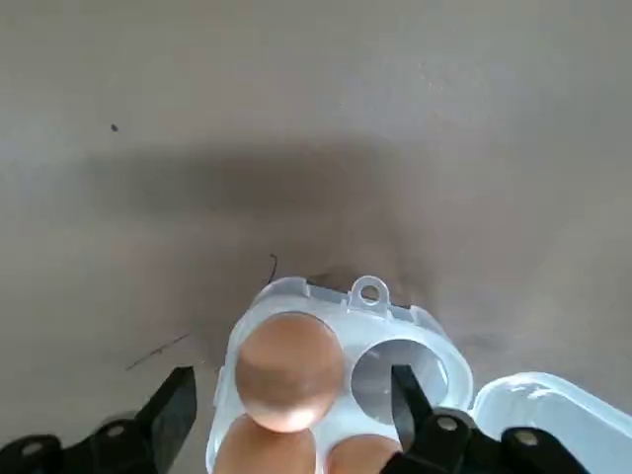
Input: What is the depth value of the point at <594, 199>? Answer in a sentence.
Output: Its depth is about 6.6 in.
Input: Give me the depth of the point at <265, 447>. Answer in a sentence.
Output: The depth is 6.1 in.
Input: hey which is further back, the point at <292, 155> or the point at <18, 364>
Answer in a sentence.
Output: The point at <18, 364> is the more distant one.
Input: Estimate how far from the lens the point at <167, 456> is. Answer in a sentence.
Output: The camera is 4.5 in from the point at <167, 456>.
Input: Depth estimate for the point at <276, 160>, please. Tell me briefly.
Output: About 6.8 in.
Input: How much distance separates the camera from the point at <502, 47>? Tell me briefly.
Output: Approximately 6.1 in.
